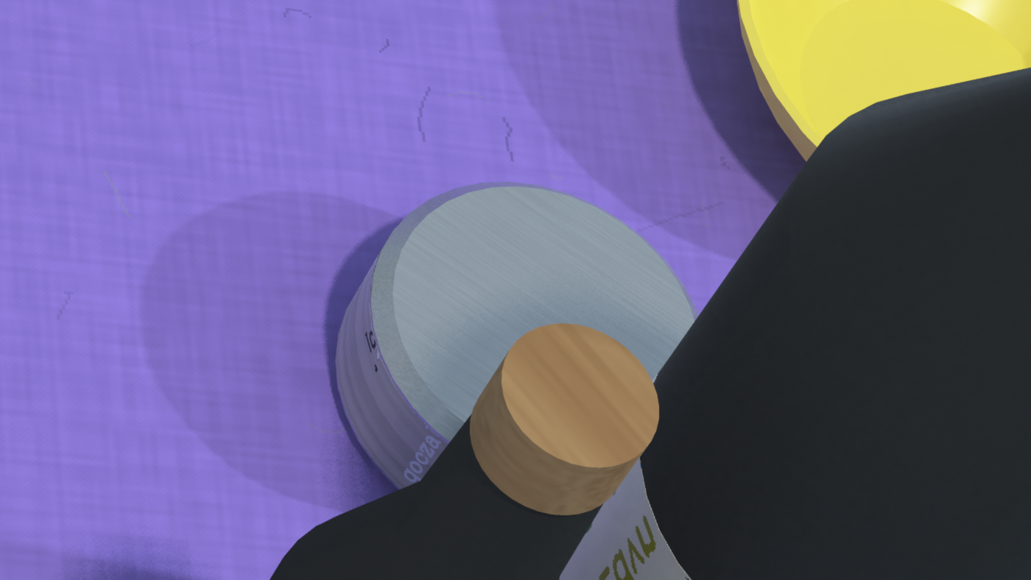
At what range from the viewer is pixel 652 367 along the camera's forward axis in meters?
1.071

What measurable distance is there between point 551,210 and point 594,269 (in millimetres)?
18

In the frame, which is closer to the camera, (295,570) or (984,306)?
(984,306)

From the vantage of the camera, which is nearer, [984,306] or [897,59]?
[984,306]

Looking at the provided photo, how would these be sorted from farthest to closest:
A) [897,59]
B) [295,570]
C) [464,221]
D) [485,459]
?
[897,59] → [464,221] → [295,570] → [485,459]

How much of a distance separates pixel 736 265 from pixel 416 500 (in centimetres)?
8.5

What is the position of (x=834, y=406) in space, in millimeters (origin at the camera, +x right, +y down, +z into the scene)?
(59, 21, 837)

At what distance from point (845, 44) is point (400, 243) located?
177 millimetres

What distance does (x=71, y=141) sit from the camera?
43.01 inches

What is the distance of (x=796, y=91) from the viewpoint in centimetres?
117.4

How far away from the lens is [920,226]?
0.823 meters

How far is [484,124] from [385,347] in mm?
107

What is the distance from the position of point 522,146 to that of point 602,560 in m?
0.242

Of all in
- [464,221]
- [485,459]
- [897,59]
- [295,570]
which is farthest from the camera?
[897,59]

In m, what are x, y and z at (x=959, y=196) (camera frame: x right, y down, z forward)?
(0.080, -0.017, 0.818)

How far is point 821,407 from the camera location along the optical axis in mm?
840

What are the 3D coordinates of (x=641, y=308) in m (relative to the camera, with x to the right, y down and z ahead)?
(0.030, 0.004, 1.079)

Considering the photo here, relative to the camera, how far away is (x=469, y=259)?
1069 mm

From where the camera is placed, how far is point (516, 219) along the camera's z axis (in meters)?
1.081

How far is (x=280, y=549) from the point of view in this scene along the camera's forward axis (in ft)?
3.443

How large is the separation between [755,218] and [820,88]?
47 millimetres

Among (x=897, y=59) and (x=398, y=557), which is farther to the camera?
(x=897, y=59)

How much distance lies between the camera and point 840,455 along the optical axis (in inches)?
33.16
